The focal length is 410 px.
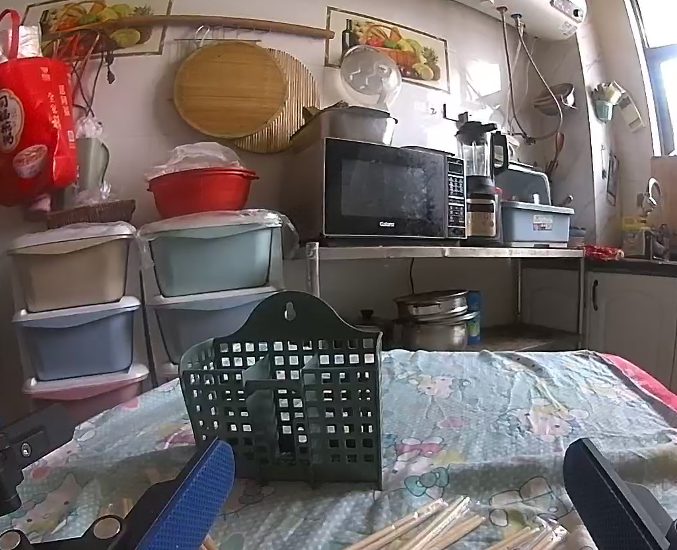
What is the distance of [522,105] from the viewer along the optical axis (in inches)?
69.70

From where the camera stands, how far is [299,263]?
113.0 centimetres

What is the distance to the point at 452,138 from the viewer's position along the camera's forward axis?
161.8cm

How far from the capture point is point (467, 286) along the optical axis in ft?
5.425

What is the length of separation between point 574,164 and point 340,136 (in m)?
1.344

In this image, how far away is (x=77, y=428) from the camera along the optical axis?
0.430m

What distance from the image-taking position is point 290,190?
1.197 m

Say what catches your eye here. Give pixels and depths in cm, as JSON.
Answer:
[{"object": "holder", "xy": [286, 392], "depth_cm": 31.7}]

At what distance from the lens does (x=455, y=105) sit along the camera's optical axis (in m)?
1.624

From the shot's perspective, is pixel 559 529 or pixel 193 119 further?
pixel 193 119

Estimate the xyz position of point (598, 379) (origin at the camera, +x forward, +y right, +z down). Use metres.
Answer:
(0.505, 0.388, 0.150)

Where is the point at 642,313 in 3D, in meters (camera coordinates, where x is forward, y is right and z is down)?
(1.211, 1.136, 0.112)

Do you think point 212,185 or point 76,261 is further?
point 212,185

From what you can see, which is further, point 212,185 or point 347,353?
point 212,185

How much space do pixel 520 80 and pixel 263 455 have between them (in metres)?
2.076

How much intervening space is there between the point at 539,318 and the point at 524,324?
7.4 cm

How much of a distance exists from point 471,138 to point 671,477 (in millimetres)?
1241

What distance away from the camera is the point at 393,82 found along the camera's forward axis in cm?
140.1
